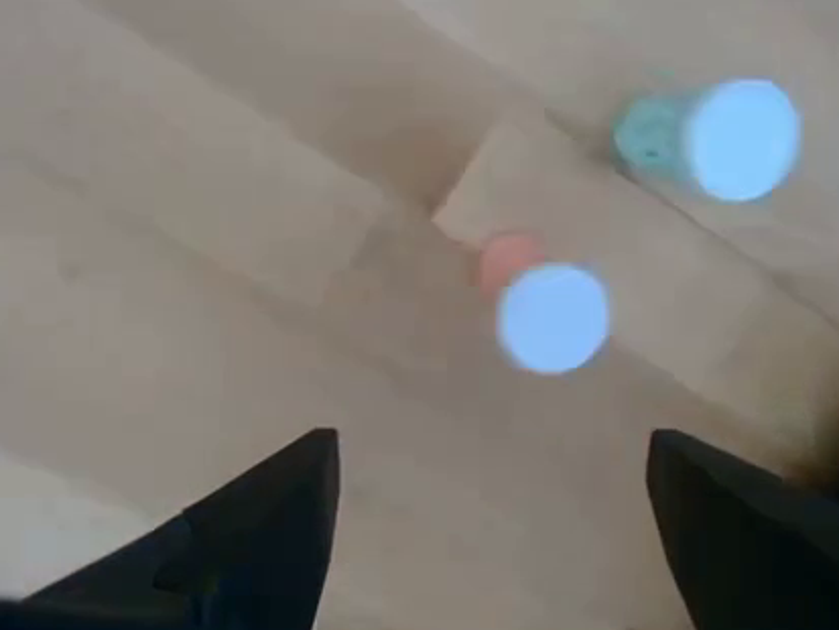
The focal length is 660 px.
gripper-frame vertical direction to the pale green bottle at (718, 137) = up
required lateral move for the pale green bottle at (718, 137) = right
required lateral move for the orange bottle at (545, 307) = right
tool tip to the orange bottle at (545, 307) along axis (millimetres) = 49
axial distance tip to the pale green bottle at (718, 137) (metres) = 0.048
